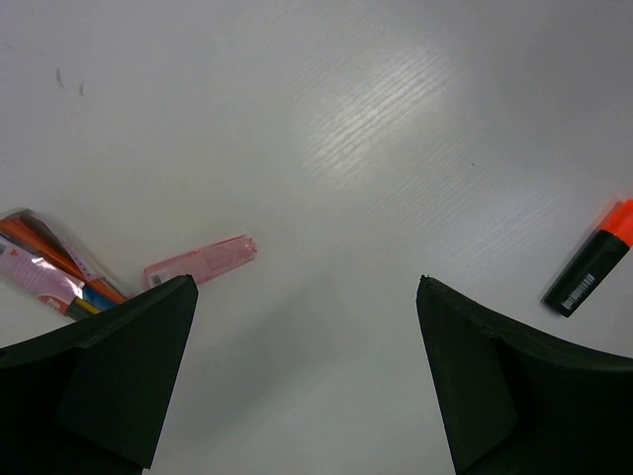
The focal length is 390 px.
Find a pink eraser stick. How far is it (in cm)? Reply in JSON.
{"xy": [212, 261], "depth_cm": 28.4}
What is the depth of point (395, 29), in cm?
28.5
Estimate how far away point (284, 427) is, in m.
0.315
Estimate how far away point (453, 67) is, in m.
0.291
